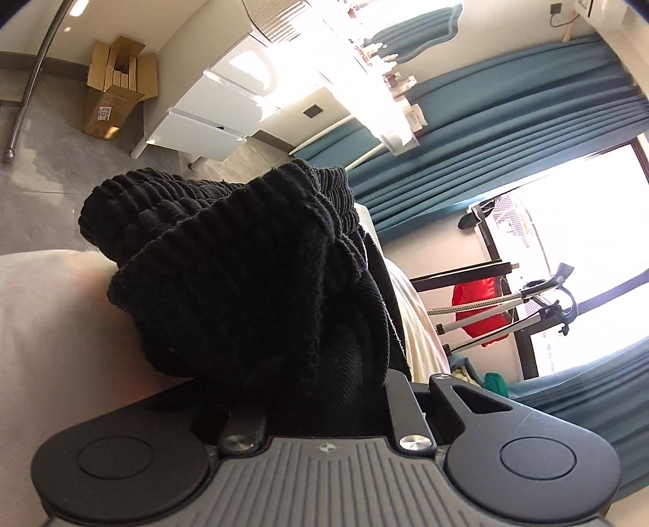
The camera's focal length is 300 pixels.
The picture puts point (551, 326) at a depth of 150.5 cm.
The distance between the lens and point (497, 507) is 3.7 cm.
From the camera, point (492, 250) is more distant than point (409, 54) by 41.8 cm.
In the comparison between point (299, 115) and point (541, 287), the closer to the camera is point (541, 287).
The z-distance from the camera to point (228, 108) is 80.8 cm.
